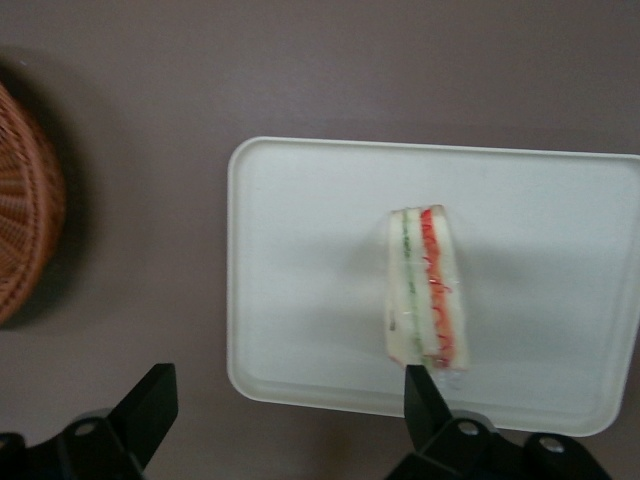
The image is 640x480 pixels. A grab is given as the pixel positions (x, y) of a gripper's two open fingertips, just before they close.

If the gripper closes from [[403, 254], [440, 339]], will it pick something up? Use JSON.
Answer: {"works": false, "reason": "finger_hits_object"}

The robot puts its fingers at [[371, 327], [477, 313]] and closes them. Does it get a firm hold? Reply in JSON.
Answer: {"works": true}

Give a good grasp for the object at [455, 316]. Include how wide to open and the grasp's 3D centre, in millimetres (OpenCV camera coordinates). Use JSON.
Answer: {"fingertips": [[378, 286], [467, 285]], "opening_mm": 74, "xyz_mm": [84, 35, 329]}

